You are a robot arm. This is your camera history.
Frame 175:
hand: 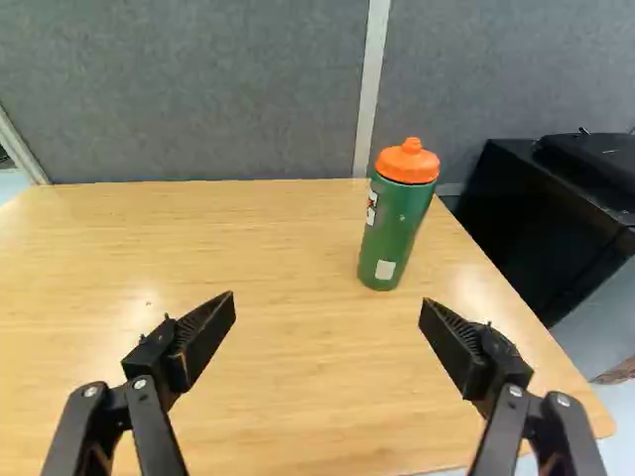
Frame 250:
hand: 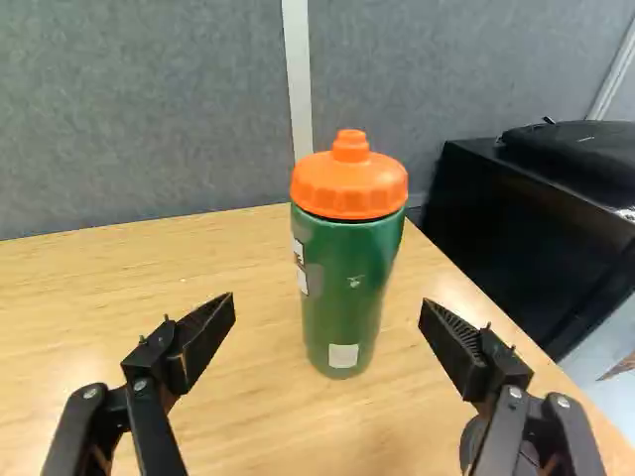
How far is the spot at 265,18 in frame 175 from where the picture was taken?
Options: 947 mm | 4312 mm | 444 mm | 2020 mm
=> 444 mm
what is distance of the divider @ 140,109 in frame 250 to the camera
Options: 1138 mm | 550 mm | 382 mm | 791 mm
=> 382 mm
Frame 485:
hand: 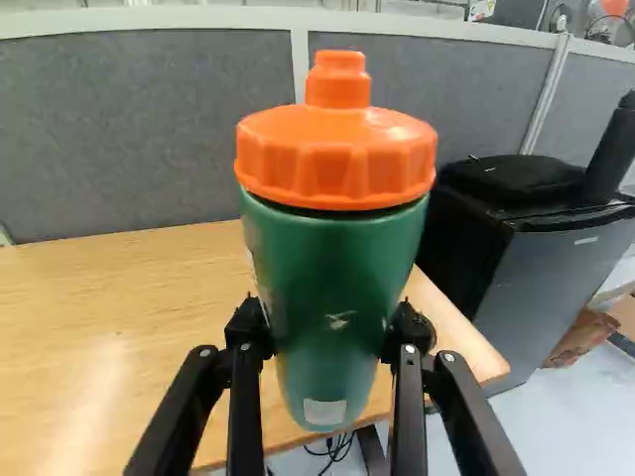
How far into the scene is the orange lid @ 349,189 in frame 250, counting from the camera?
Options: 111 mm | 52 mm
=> 111 mm
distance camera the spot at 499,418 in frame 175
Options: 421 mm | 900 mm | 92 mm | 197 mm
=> 92 mm
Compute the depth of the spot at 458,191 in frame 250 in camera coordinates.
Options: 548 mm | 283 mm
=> 548 mm
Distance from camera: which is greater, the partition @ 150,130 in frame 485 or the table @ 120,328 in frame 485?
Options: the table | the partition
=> the partition
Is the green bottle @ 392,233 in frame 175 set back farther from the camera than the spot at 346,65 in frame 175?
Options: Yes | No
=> No
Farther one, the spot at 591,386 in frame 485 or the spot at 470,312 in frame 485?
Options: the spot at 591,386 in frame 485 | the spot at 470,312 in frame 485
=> the spot at 591,386 in frame 485
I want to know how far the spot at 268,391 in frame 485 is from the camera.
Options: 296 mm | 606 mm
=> 296 mm
